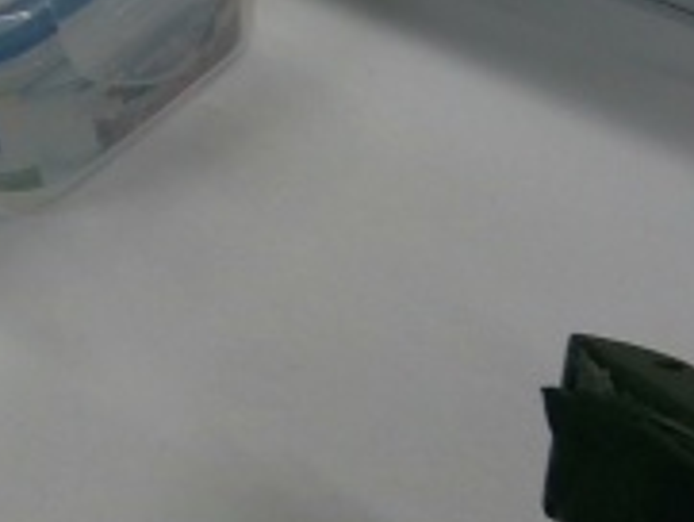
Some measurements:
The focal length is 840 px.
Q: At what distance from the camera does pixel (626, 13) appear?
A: Its depth is about 22.3 cm.
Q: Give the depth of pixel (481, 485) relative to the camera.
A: About 14.5 cm from the camera.
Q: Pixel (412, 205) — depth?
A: About 18.2 cm.
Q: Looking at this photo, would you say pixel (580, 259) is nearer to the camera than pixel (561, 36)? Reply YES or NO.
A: YES
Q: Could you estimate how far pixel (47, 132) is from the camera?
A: It's 15.7 cm away.
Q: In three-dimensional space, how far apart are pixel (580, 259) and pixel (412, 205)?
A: I'd say 3.4 cm.
